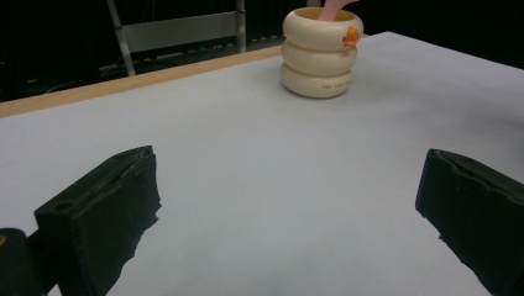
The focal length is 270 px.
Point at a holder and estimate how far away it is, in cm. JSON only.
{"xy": [320, 52], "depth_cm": 32.9}
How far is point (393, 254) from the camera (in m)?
0.192
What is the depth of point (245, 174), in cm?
25.3
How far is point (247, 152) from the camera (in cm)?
27.8
